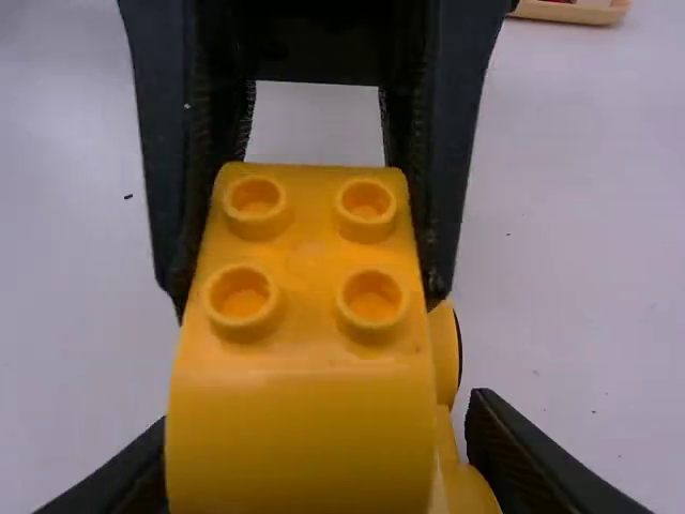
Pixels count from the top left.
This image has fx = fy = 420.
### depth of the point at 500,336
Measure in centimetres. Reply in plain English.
The camera sees the point at 500,336 at a depth of 13.4 cm.

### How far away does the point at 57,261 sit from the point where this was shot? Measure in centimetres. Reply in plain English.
The point at 57,261 lies at roughly 14.1 cm from the camera.

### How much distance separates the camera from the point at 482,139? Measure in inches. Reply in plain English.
The camera sees the point at 482,139 at a depth of 8.4 in.

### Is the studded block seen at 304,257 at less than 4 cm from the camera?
no

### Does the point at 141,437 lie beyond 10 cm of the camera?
no

